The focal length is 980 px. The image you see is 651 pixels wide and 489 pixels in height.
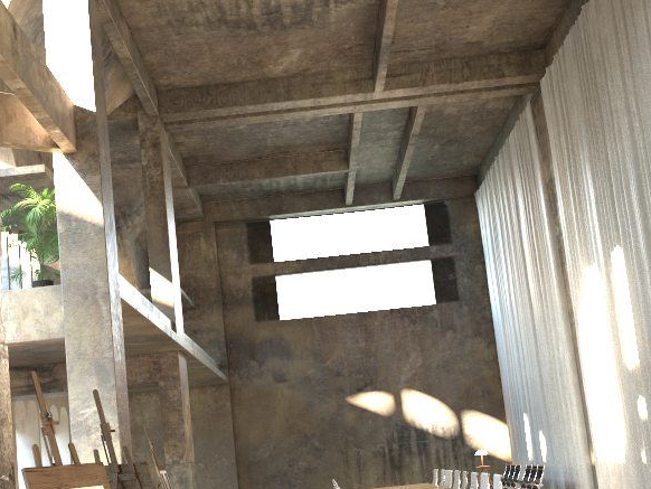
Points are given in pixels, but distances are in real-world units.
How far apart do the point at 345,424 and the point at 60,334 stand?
16914 millimetres

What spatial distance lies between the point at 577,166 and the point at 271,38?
625 centimetres

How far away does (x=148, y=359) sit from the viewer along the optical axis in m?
19.6

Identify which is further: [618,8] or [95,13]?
[618,8]

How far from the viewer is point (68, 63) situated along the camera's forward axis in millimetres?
13148

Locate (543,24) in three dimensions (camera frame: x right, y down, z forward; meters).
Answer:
(4.24, -4.29, 19.77)

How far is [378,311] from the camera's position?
2937 centimetres

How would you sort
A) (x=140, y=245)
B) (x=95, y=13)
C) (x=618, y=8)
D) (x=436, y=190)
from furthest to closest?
(x=436, y=190), (x=140, y=245), (x=618, y=8), (x=95, y=13)

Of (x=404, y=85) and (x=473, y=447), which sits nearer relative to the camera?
(x=404, y=85)

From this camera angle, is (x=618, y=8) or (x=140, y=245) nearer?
(x=618, y=8)

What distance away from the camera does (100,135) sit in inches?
514

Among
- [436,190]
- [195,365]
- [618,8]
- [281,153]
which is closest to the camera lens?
[618,8]

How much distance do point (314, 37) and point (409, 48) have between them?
217 centimetres

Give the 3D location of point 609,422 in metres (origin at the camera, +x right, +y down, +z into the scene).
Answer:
(5.17, 3.25, 17.98)

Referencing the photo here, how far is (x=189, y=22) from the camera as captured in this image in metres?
17.9

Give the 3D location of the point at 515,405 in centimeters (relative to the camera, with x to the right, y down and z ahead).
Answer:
(510, 435, 2649)

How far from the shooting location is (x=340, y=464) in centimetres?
2840

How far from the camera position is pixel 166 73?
1995 cm

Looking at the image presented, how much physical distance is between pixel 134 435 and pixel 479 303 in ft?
35.8

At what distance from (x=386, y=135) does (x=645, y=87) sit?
11.0 m

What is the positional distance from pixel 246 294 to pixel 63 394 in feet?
32.9

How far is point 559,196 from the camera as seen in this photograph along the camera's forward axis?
66.3 ft

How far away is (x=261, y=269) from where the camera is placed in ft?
97.2
